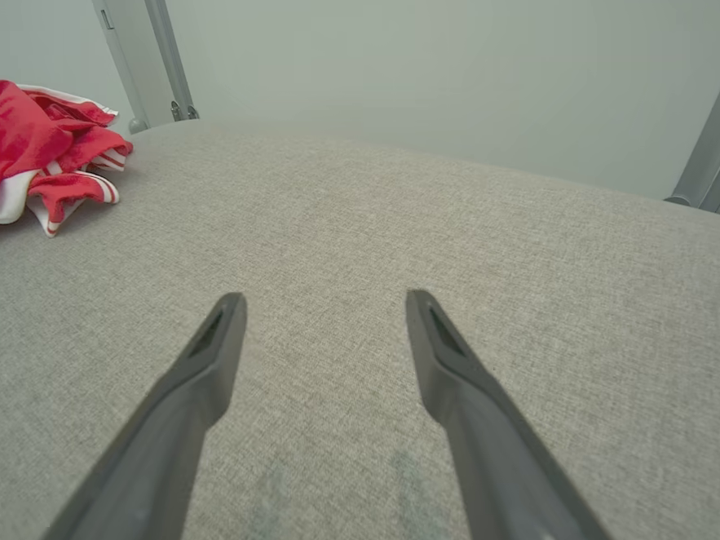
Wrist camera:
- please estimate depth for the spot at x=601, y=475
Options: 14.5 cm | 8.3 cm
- 14.5 cm
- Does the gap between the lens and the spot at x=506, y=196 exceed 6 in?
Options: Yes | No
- Yes
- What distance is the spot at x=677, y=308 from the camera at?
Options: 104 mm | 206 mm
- 206 mm
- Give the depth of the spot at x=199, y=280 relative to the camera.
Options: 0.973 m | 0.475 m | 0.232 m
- 0.232 m
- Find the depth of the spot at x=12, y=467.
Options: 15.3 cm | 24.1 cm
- 15.3 cm
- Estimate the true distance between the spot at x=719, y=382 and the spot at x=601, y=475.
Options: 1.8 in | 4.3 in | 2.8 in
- 2.8 in
